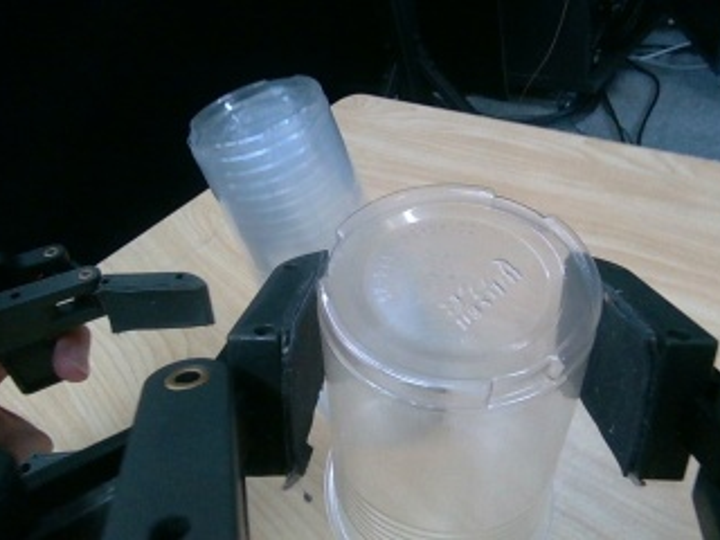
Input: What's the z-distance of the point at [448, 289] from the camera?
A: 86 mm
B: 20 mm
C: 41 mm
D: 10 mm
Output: A
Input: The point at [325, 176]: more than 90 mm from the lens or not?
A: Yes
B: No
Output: A
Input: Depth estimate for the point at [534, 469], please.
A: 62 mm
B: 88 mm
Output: B
